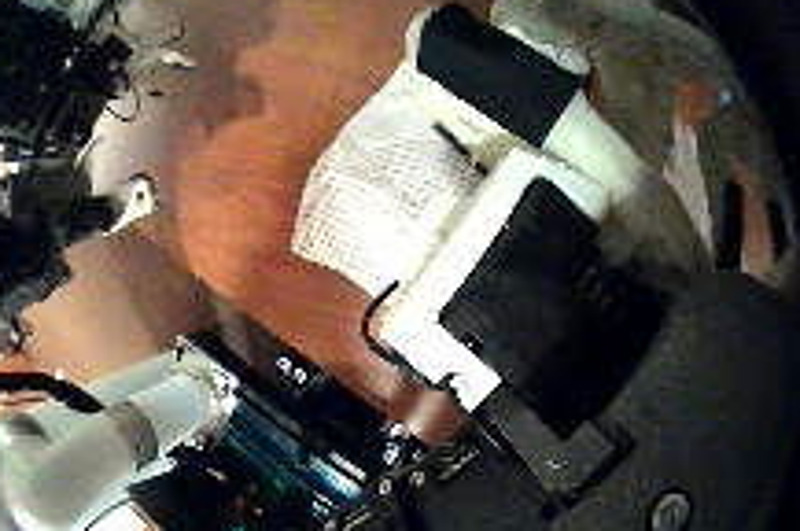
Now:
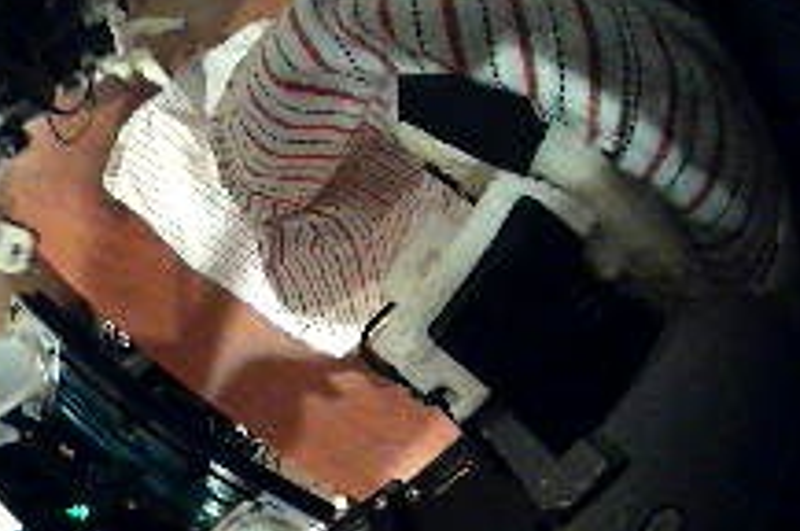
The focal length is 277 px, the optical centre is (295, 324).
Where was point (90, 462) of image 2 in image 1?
[248, 487]
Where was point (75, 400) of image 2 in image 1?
[245, 431]
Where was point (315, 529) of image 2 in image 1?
out of view
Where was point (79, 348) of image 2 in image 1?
[254, 383]
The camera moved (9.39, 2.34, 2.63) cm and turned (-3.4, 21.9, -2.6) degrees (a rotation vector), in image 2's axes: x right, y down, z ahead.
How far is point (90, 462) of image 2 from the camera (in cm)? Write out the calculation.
Match in image 1: (248, 487)
Lens distortion: too large to triangulate
Estimated depth ≈ 37.8 cm
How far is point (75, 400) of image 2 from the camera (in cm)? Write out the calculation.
Match in image 1: (245, 431)
Lens distortion: too large to triangulate
Estimated depth ≈ 34.3 cm
